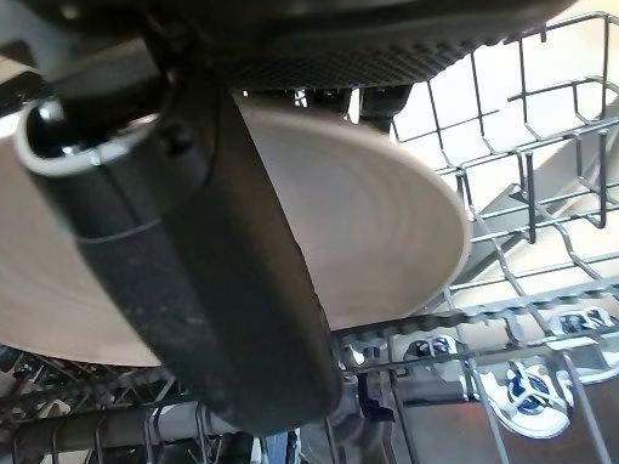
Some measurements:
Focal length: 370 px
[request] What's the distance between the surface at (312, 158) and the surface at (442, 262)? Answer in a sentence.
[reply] Between the surface at (312, 158) and the surface at (442, 262), the distance is 3 inches.
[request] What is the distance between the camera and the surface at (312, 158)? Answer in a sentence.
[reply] In camera coordinates, the surface at (312, 158) has a depth of 4 inches.
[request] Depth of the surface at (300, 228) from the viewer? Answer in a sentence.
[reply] In this image, the depth of the surface at (300, 228) is roughly 6 inches.
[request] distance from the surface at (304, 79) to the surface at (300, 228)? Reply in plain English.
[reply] Straight-line distance, the surface at (304, 79) to the surface at (300, 228): 3 inches.
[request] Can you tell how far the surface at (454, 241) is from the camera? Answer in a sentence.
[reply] The surface at (454, 241) sits 6 inches from the camera.
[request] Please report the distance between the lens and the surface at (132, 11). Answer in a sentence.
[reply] Relative to the camera, the surface at (132, 11) sits at a depth of 2 inches.
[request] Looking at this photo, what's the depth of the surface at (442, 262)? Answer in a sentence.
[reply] Measured from the camera, the surface at (442, 262) is 6 inches away.
